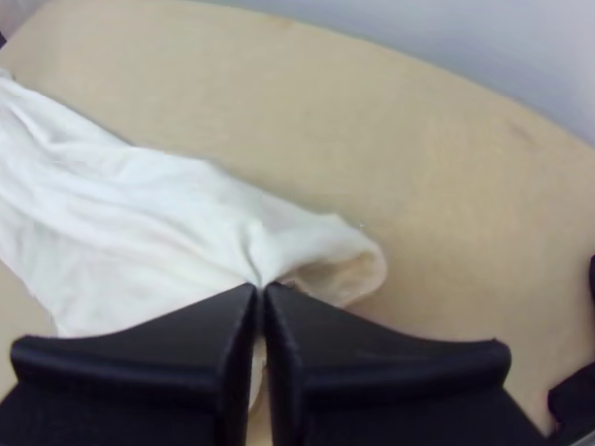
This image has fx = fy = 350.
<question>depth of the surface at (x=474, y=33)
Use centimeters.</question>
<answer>31.8 centimeters</answer>
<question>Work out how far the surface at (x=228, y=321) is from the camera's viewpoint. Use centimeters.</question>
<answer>6.7 centimeters</answer>
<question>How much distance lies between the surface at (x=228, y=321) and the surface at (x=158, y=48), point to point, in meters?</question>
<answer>0.422 meters</answer>
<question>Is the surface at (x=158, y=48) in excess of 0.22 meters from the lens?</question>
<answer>yes</answer>
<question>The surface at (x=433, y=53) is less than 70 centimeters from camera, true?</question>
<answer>yes</answer>
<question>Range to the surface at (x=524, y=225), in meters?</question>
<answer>0.262 meters</answer>
